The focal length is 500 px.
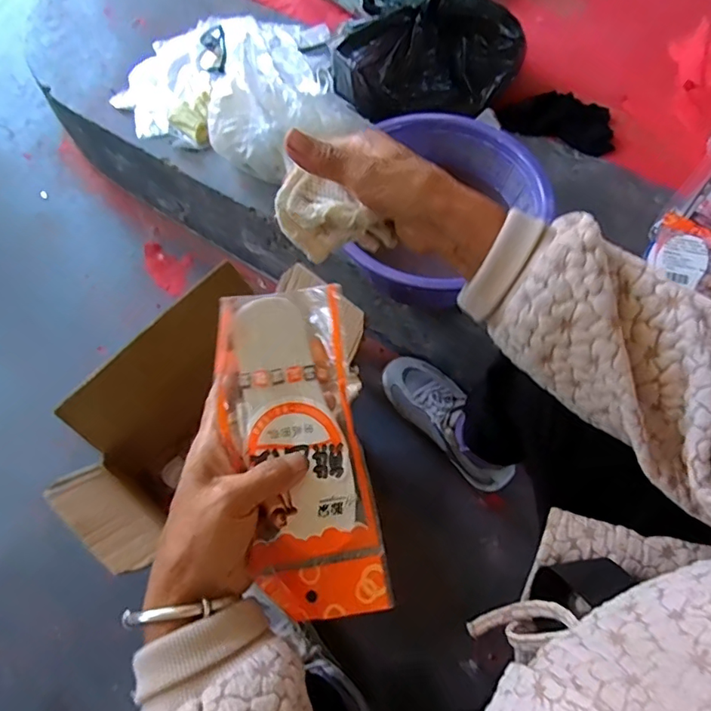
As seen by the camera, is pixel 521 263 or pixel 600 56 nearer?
pixel 521 263

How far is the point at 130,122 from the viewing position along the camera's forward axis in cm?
87.1

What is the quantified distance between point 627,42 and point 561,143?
12.00 inches

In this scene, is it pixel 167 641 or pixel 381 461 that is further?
pixel 381 461

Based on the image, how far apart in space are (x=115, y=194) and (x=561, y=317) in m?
1.036

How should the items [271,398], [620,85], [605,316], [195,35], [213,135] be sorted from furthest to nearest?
[195,35] > [620,85] > [213,135] > [271,398] > [605,316]

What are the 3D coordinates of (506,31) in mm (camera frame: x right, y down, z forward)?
(237, -510, 790)

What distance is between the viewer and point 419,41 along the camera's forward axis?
77.0 centimetres

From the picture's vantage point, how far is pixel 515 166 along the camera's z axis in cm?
69.2

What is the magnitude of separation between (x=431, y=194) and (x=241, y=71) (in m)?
0.536

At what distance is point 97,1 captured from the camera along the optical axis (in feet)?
3.407

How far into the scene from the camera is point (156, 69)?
3.033ft

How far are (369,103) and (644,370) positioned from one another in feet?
2.182

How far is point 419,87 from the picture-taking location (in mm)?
800

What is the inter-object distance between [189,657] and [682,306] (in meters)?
0.323

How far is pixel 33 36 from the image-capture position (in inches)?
39.70

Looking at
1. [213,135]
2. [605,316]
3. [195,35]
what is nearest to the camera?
[605,316]

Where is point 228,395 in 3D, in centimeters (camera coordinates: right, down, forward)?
(-8.0, 2.5, 31.4)

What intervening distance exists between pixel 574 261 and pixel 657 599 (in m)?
0.177

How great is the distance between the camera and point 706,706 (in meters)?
0.178

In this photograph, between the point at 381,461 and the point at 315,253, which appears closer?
the point at 315,253

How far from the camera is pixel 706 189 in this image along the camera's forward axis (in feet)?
2.460

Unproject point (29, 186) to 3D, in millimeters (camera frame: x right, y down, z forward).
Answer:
(-692, -358, 1067)
